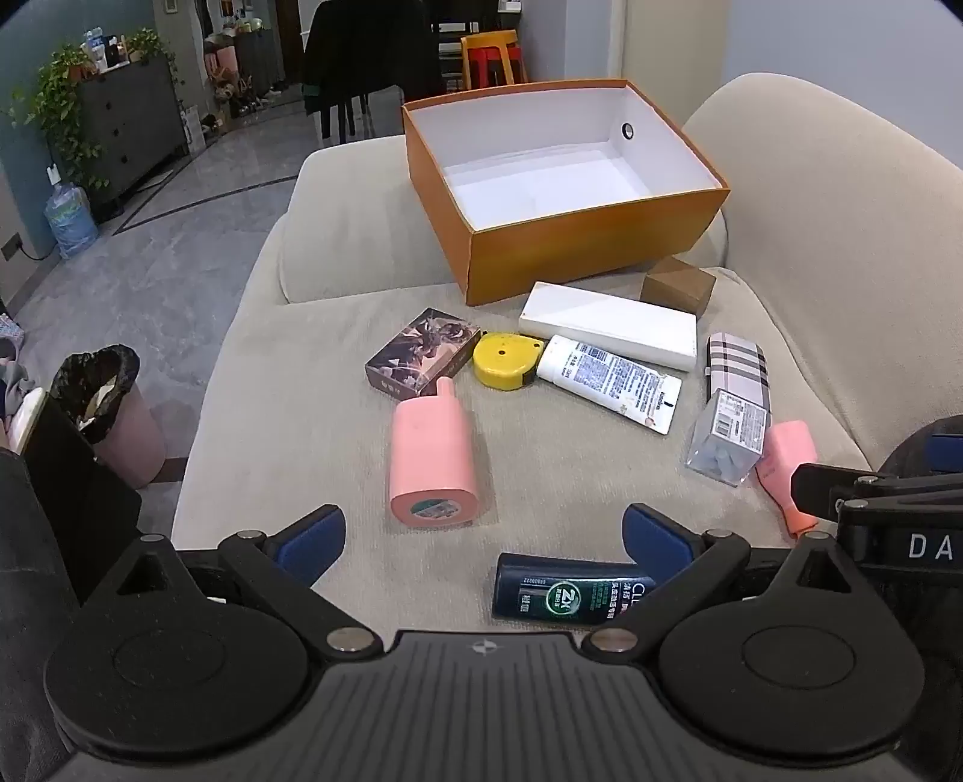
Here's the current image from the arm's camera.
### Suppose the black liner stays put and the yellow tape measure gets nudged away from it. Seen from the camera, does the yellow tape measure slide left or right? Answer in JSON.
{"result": "right"}

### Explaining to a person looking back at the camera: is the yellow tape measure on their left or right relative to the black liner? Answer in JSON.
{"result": "left"}

